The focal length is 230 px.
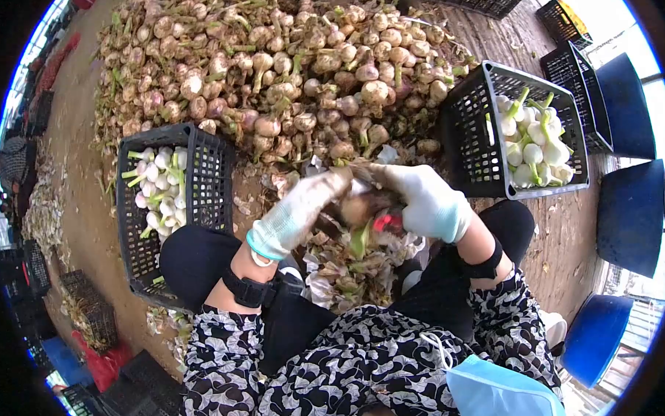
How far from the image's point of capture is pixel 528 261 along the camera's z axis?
541mm

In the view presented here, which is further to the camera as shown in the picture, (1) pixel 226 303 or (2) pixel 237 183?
(2) pixel 237 183

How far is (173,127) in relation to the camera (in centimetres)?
39.3

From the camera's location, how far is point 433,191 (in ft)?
0.722

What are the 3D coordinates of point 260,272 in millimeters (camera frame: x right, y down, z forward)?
(-84, 75, 246)

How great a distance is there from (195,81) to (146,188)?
1.075 ft

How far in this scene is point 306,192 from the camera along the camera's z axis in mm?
241

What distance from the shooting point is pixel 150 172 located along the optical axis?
18.26 inches

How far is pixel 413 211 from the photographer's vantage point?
0.238 meters

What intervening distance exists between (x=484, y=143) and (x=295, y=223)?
0.417 m

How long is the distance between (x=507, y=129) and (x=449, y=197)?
0.378 meters

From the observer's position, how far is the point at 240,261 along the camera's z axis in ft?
0.786

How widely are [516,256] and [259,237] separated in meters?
0.430

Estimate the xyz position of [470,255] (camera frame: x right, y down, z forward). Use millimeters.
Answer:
(165, 59, 230)

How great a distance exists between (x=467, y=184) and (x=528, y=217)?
8.30 inches

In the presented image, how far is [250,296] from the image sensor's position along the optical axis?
0.239m

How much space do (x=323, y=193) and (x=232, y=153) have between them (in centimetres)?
48.5

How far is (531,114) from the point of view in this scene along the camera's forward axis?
36.8cm

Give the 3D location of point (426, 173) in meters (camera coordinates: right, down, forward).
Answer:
(0.104, -0.038, 0.232)
